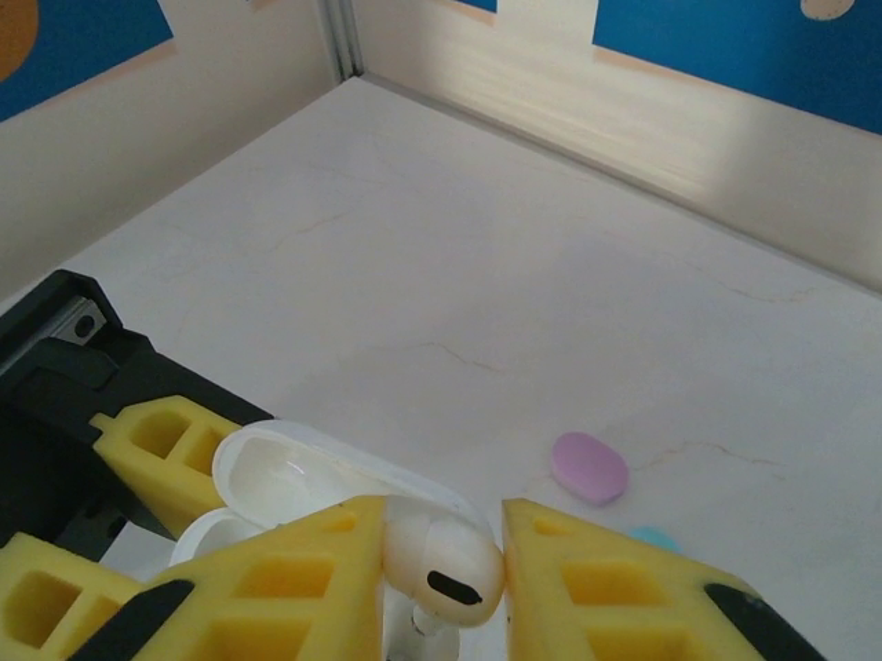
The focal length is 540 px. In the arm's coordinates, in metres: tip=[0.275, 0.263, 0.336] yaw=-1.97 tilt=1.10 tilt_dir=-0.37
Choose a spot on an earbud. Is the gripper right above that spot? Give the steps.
Earbud: at (438, 561)
Spot straight below the gripper: (446, 524)
Gap right in the picture ≈ -0.001 m
Gap up in the picture ≈ -0.007 m
Picture right, in the arm's axes = (cos(yaw), sin(yaw)) = (cos(-1.97), sin(-1.97)) = (-0.389, -0.921)
Picture up, in the arm's axes = (-sin(yaw), cos(yaw)) = (0.921, -0.389)
Move = gap right · picture right + gap up · picture up = -0.001 · (-0.389, -0.921) + (-0.007) · (0.921, -0.389) = (-0.006, 0.004) m
Target = tip + move = (0.275, 0.263) + (-0.006, 0.004) = (0.269, 0.267) m
Distance to move = √((-0.006)² + 0.004²) = 0.007 m
Lined up (within 0.02 m)? 0.007 < 0.02, so yes
